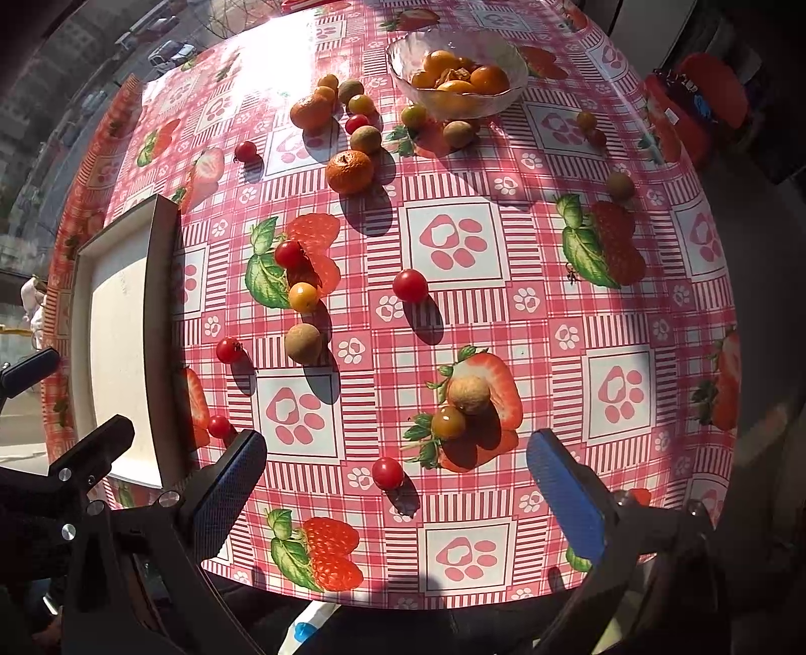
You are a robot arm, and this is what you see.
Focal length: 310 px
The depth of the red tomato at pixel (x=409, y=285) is 0.199 m.
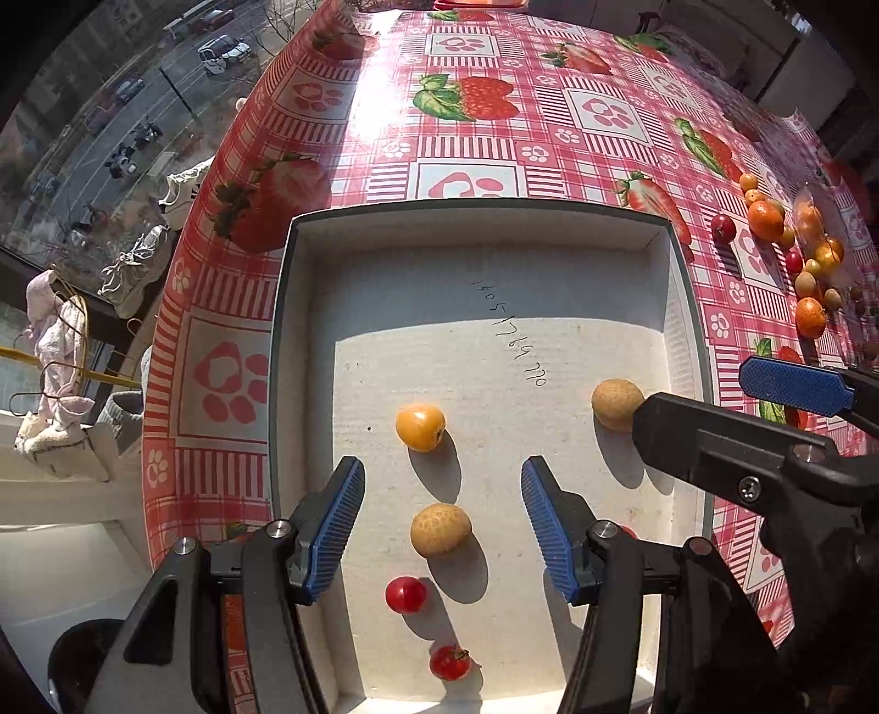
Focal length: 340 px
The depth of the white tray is 0.172 m.
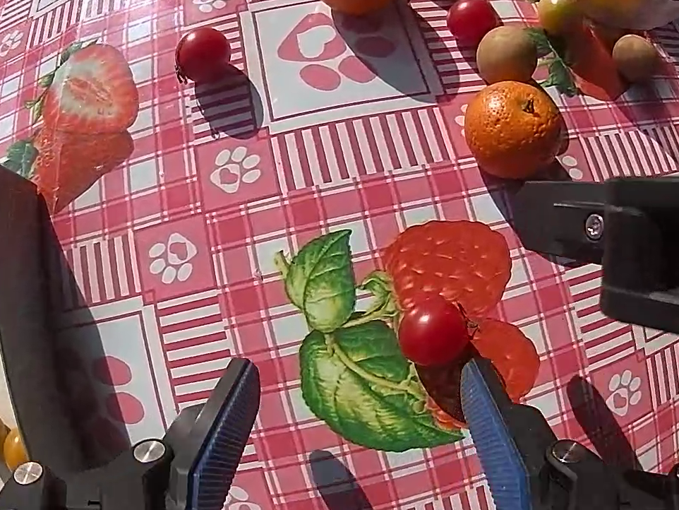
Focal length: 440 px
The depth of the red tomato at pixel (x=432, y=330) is 0.133 m.
